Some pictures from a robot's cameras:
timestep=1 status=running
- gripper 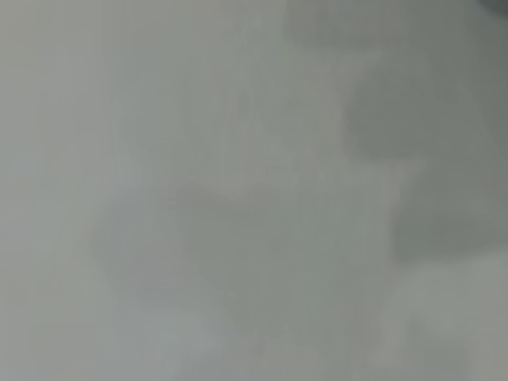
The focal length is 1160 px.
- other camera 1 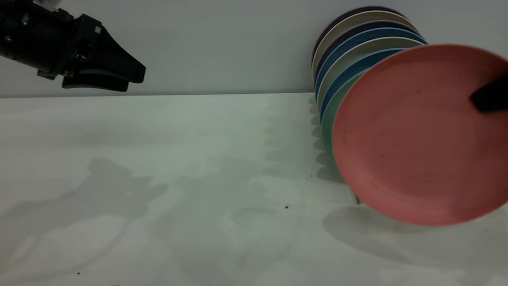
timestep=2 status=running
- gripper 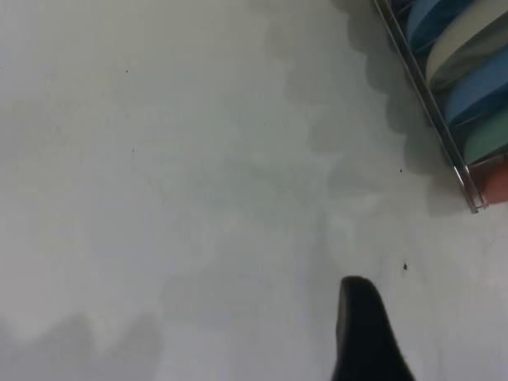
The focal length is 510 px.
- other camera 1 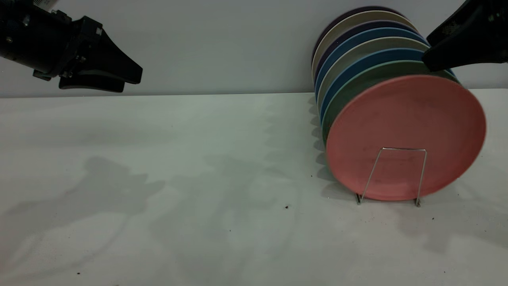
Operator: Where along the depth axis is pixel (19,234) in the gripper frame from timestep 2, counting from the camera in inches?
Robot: 10.0 in.
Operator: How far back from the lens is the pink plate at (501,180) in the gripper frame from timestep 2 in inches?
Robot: 16.5 in.
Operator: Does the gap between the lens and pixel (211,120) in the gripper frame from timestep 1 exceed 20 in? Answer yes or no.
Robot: No.
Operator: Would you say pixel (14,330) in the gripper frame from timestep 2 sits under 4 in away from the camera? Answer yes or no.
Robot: No.
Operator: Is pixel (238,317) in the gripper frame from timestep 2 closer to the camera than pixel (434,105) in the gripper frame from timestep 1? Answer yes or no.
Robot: Yes.
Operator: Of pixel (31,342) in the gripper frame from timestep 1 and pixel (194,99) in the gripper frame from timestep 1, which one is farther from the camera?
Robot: Pixel (194,99) in the gripper frame from timestep 1.
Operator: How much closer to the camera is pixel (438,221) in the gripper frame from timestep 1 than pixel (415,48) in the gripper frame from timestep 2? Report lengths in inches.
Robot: 2.4 in.
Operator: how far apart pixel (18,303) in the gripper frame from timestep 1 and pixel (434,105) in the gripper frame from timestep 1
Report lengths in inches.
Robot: 6.7 in.
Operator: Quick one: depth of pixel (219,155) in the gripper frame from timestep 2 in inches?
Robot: 13.0 in.
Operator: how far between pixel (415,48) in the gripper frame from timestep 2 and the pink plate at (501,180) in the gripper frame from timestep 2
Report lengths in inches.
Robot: 5.3 in.
